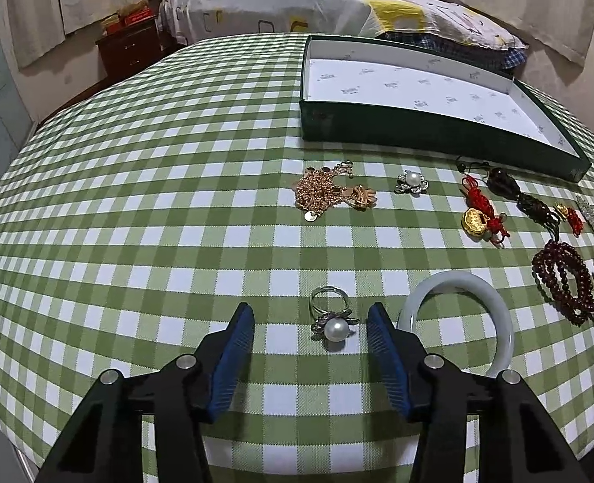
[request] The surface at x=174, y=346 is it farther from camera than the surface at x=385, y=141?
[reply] No.
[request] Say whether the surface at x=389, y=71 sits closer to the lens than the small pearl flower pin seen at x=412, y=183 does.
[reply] No.
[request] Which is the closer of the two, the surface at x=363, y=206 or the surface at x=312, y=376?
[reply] surface at x=312, y=376
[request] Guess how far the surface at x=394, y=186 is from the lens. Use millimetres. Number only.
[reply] 173
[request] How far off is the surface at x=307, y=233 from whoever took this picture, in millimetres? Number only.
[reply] 153
